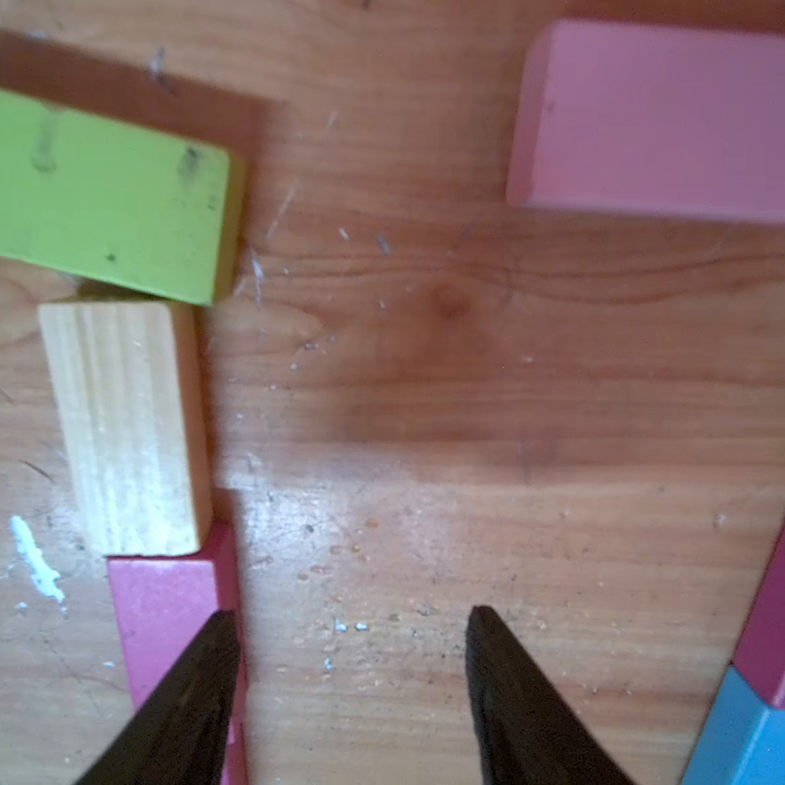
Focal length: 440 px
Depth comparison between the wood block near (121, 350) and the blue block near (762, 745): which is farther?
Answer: The blue block
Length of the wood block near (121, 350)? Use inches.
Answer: 2.4 in
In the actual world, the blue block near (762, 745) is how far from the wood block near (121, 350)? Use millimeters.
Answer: 203 mm
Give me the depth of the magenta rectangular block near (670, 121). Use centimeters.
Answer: 8.4 cm
